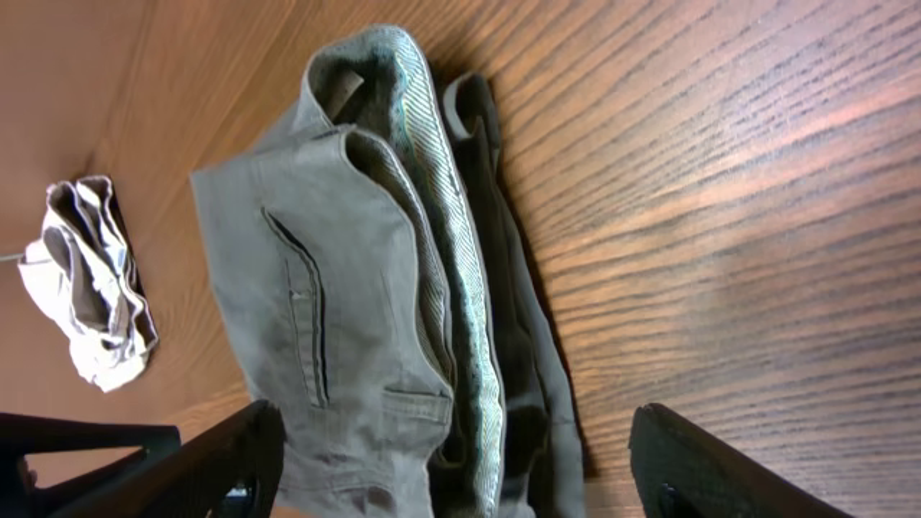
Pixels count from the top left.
lateral offset of the grey cloth @ (x=541, y=484) from the gripper fingers?
(A) left: 4.2 centimeters
(B) right: 4.2 centimeters
Answer: B
What distance separates the grey cloth @ (x=541, y=484) from the camera?
(A) 52.9 centimeters
(B) 35.2 centimeters
(C) 23.4 centimeters
Answer: C
Does the hand have to go higher or lower in its camera image to point at the grey cloth @ (x=541, y=484)?
(A) up
(B) down
Answer: B
